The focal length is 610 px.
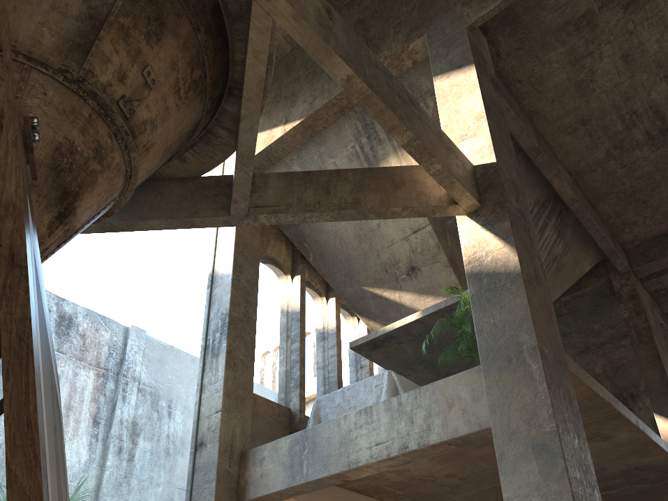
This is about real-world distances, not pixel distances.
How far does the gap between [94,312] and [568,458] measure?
161 feet

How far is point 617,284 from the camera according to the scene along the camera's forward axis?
524 inches

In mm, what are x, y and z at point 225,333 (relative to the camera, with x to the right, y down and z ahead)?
(-1640, 1251, 9234)

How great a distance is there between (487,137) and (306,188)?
224cm

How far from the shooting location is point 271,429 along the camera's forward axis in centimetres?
913

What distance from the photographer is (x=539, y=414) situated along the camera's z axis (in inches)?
209

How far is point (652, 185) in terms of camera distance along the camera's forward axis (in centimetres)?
1204

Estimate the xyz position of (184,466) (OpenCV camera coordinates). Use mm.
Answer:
(-12538, 18010, 49681)

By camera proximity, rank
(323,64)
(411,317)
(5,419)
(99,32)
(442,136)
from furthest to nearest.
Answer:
(411,317), (442,136), (323,64), (99,32), (5,419)

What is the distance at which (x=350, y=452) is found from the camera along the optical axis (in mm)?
7015

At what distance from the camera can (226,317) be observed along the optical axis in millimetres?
9426

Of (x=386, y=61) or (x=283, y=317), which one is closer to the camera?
(x=386, y=61)

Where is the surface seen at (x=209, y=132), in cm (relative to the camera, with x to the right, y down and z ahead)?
(-135, -127, 692)

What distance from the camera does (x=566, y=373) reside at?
5.95 metres

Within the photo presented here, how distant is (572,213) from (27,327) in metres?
13.1

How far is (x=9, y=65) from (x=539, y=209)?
38.4 ft

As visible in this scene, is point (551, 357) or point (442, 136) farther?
point (442, 136)

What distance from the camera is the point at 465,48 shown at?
338 inches

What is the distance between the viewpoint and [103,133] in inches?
192

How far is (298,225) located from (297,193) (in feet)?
13.5

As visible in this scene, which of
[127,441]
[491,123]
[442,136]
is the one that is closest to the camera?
[442,136]

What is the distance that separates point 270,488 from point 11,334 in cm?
770

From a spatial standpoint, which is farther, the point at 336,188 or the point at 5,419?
the point at 336,188
